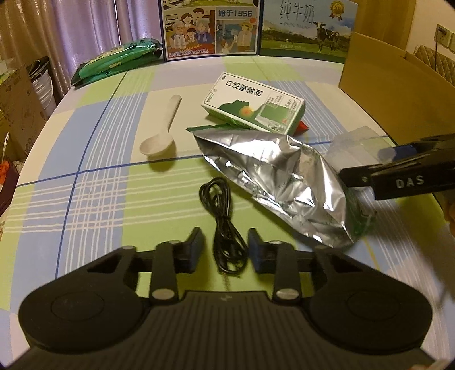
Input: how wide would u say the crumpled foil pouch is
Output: Close to 2.5 in.
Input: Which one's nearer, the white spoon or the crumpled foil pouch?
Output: The crumpled foil pouch is closer.
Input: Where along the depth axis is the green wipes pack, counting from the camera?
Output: Close to 14.4 in.
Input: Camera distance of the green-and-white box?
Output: I'd estimate 9.0 in.
